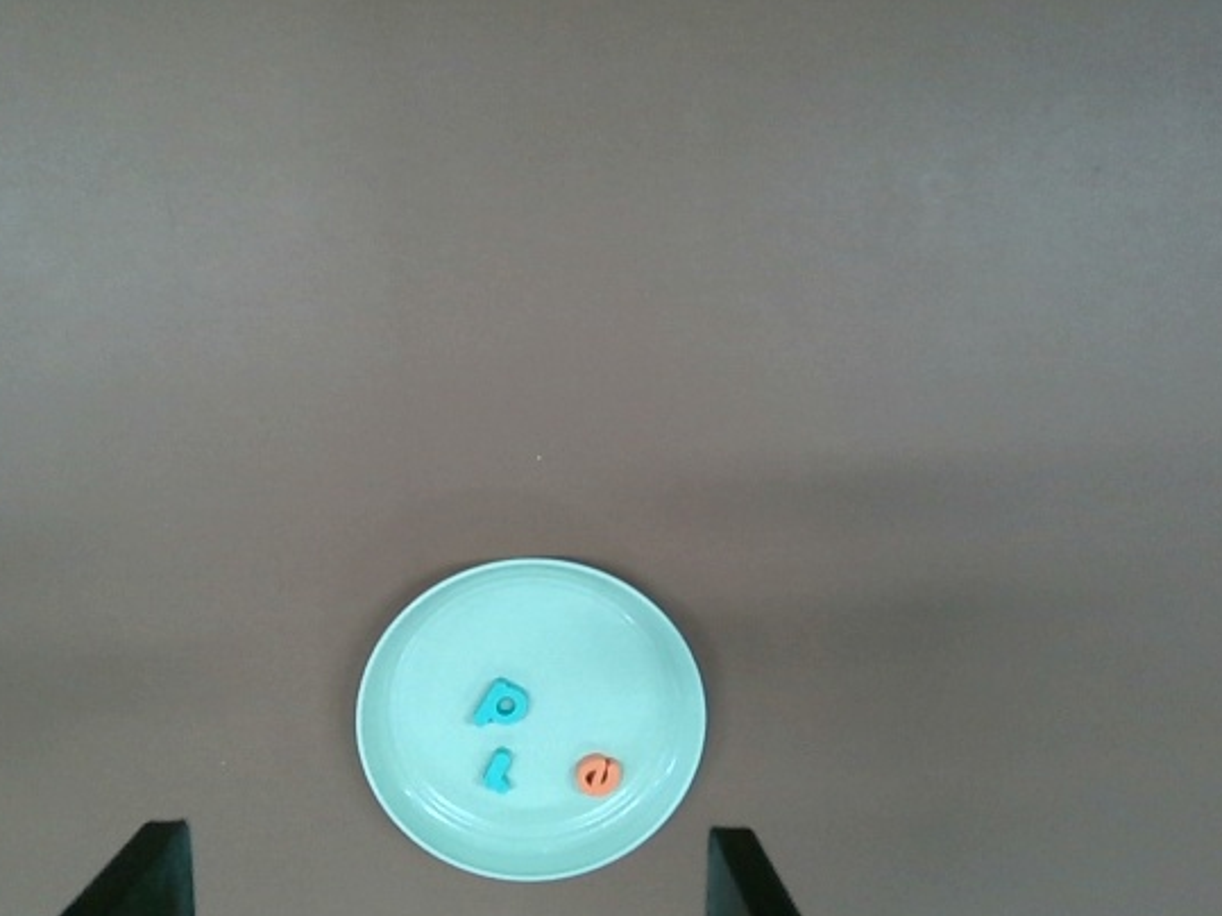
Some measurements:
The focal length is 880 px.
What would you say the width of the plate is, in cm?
19.7 cm
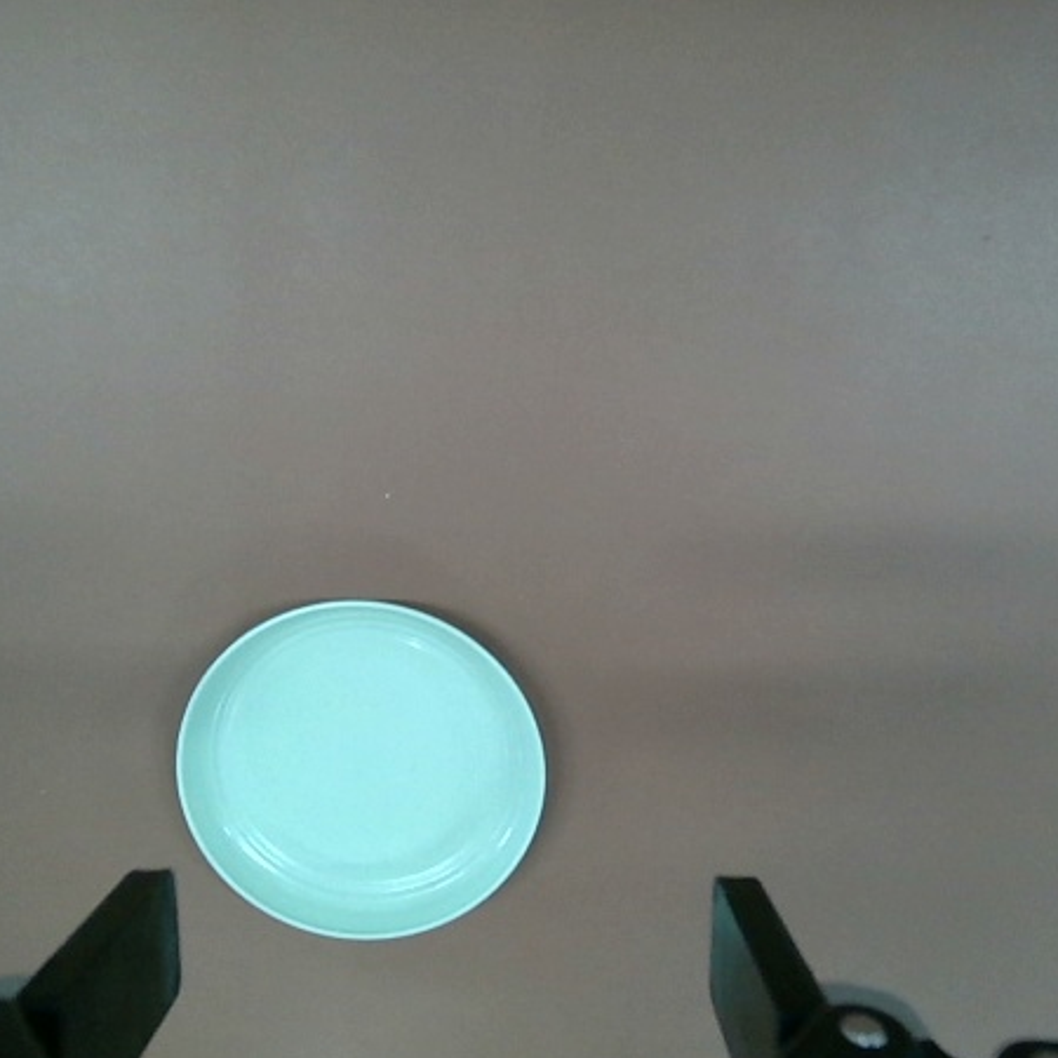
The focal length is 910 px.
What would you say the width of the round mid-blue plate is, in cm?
19.8 cm
